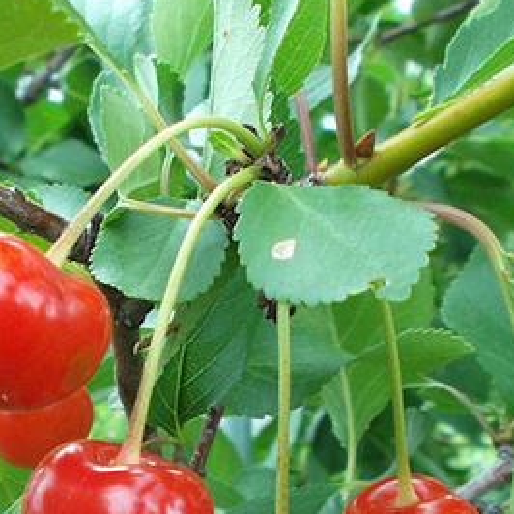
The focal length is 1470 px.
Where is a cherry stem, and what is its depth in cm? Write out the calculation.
Pixel: (169, 312)
Opposite edges: (118, 462), (246, 169)
Apparent size = √((246 - 118)² + (462 - 169)²) = 320 px
Physical size ≈ 3.7 cm
Distance from the camera = focal length × physical size / apparent size = 1470 × 3.7 / 320 = 17.0 cm
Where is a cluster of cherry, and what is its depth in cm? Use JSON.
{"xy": [169, 503], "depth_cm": 16.3}
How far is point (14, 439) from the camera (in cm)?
20.1
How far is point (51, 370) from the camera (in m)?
0.16
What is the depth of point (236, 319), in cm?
19.6
